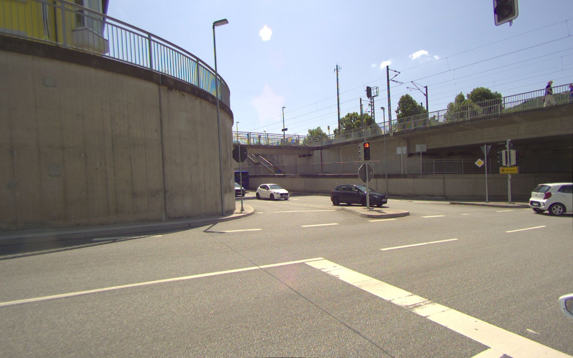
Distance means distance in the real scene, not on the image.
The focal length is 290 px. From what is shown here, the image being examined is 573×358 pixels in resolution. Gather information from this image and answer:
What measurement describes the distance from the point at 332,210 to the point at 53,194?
10.9 m

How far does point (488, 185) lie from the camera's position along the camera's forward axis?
26.4m

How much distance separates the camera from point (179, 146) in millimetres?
10938

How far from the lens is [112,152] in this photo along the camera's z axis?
881cm

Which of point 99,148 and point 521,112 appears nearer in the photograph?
point 99,148

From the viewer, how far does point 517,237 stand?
26.5ft

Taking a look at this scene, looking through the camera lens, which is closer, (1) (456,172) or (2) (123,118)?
(2) (123,118)

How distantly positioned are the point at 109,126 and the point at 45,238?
349 centimetres

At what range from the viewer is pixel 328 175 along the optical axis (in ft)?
110

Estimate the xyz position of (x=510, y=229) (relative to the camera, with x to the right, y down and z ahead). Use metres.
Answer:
(6.96, 1.45, 9.22)

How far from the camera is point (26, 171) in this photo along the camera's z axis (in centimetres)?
739

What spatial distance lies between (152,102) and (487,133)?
86.1ft

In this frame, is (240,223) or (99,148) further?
(240,223)

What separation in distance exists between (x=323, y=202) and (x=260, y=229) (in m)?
12.7

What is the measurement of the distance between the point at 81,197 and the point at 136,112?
2.99 meters

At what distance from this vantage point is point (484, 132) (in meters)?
25.1

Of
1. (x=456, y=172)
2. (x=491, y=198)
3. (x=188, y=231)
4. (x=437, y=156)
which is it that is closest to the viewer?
(x=188, y=231)

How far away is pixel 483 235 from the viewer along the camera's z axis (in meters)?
8.15

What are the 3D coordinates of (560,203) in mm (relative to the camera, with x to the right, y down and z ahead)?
(12604, 985, 13629)

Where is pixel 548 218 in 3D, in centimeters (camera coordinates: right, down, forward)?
(1037, 144, 1171)

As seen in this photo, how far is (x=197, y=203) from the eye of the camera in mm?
11821

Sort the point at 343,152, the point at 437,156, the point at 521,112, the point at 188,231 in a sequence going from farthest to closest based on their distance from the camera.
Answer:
the point at 343,152
the point at 437,156
the point at 521,112
the point at 188,231

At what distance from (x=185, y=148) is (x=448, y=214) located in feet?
37.9
